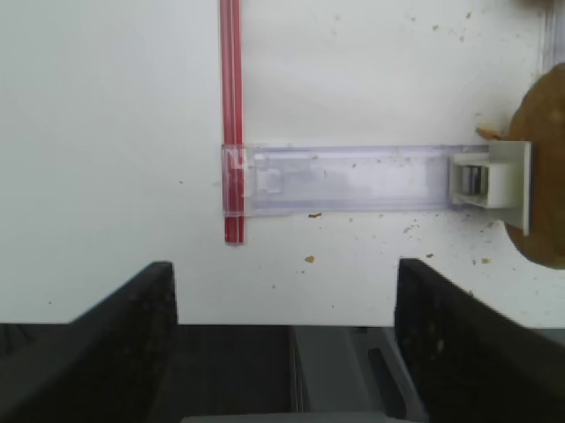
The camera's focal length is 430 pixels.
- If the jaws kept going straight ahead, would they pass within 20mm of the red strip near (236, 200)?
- No.
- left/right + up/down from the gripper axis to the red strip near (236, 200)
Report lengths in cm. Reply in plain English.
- To center the red strip near (236, 200) on the tool axis, the gripper moves 2.6cm to the left and 2.2cm down.
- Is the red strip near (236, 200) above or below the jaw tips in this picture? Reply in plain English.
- In the picture, the red strip near (236, 200) is above the jaw tips.
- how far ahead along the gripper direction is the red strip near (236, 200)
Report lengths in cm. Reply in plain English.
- To be level with the red strip near (236, 200), the gripper must still advance 11.9cm.
